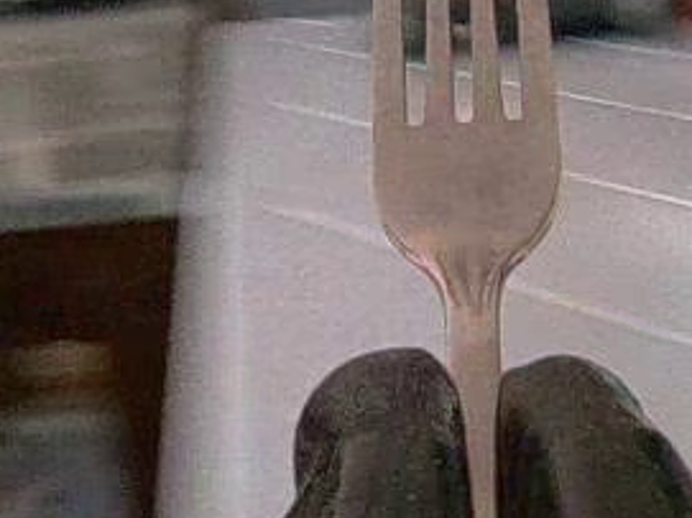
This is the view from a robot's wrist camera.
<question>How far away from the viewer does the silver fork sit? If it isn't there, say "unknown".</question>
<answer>12.4 cm</answer>
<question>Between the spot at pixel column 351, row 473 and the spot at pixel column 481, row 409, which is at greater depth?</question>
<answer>The spot at pixel column 481, row 409</answer>
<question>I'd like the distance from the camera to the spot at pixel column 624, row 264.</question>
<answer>36.0 cm</answer>
